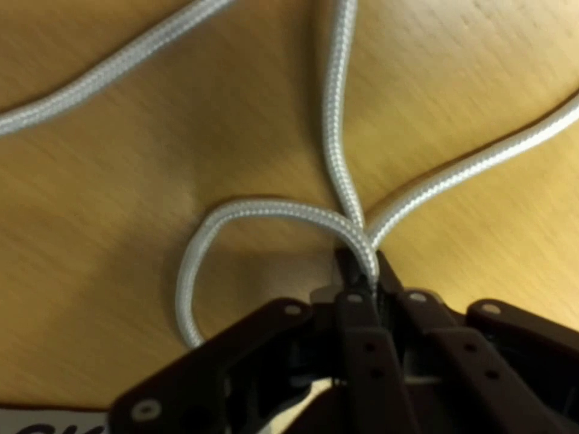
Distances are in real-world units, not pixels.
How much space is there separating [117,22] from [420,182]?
0.372 ft

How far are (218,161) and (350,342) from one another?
3.20 inches

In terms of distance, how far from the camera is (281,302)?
0.398 feet

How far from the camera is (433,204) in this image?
0.17 metres

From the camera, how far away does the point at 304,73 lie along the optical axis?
0.14m

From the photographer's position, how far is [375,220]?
16.5cm

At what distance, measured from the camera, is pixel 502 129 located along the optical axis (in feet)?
0.51

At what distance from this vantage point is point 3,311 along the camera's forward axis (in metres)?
0.17

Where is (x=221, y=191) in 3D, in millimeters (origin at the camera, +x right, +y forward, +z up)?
(-24, 158, 9)

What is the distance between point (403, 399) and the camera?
0.263 feet

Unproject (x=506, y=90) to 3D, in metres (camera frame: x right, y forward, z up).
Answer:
(0.073, 0.150, 0.042)

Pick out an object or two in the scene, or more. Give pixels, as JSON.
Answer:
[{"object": "ropes", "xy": [333, 120]}]

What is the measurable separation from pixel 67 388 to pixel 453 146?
18.4cm

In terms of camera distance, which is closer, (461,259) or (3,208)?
(3,208)

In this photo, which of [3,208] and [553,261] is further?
[553,261]

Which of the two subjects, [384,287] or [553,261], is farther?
[553,261]

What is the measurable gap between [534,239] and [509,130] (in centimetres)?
4.7

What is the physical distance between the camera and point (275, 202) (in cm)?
15.8
